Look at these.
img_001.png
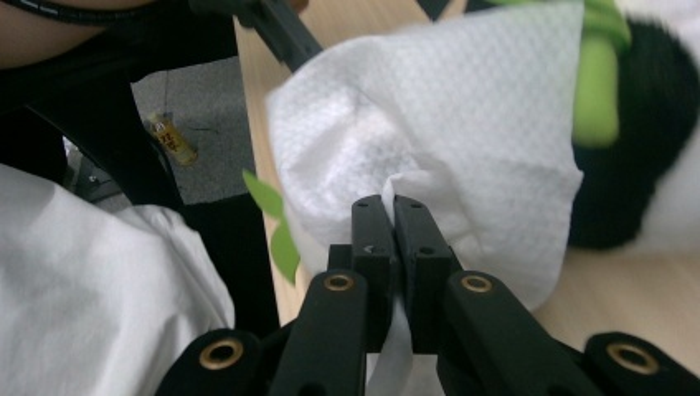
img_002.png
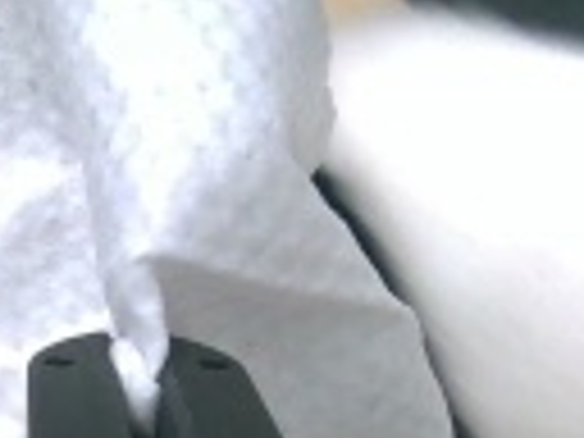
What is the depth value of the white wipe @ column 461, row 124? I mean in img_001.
12.8 centimeters.
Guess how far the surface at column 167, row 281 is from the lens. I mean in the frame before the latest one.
30.0 centimeters.
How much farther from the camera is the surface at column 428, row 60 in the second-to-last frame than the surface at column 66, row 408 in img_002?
4.5 centimeters.
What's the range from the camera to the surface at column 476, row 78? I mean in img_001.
12.7 centimeters.
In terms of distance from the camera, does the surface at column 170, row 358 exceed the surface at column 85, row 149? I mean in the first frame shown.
Nope.
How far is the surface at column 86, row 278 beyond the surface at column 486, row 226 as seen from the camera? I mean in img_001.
17.9 centimeters.
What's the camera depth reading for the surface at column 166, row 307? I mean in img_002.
9.9 centimeters.
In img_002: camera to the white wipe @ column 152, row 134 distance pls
9.6 centimeters.
